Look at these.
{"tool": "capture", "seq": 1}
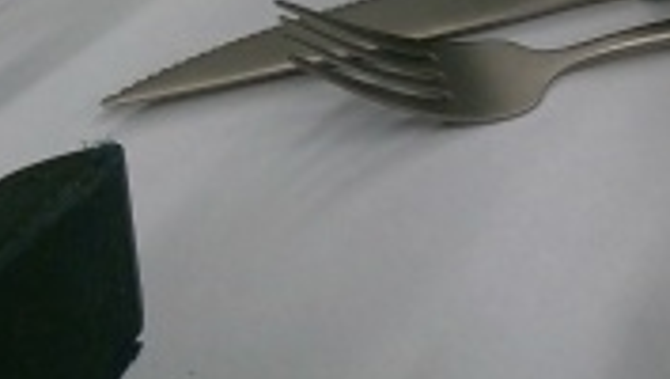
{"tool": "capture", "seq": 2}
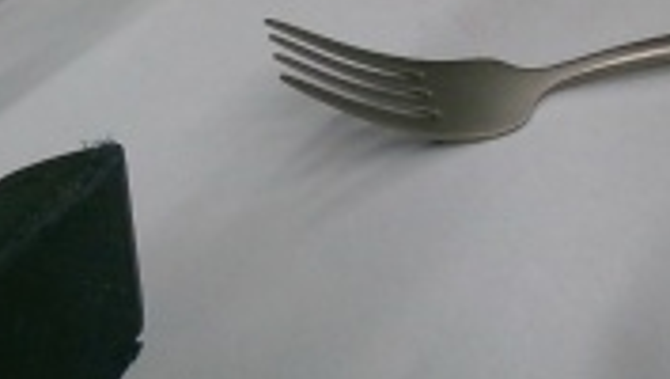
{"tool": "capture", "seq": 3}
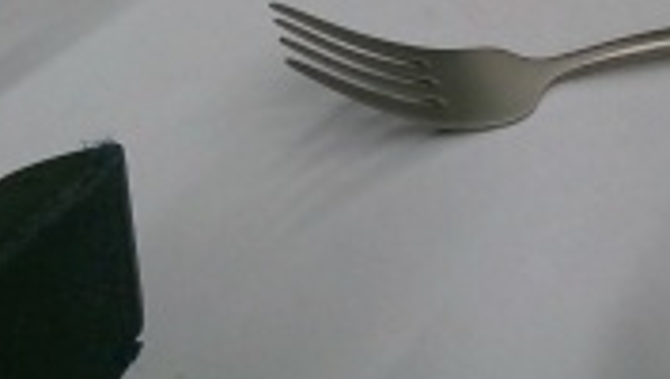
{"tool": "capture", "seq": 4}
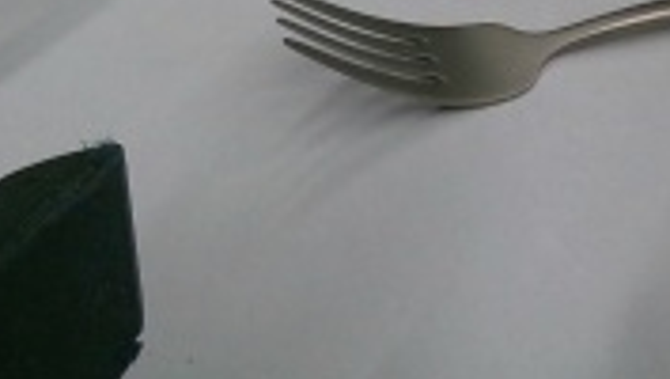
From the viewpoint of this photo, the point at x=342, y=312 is 0.151 m away.
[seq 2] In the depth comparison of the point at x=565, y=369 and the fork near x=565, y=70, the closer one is the point at x=565, y=369.
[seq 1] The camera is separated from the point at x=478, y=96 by 0.178 m.
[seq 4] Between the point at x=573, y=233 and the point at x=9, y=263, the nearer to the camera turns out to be the point at x=9, y=263.
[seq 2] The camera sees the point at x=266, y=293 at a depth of 0.159 m.
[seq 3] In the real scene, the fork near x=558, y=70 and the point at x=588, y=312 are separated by 0.061 m, point to point.
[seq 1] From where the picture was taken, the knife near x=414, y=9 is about 0.193 m away.
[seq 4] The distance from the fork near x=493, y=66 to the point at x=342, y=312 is 0.066 m.
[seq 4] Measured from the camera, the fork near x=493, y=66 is 0.179 m away.
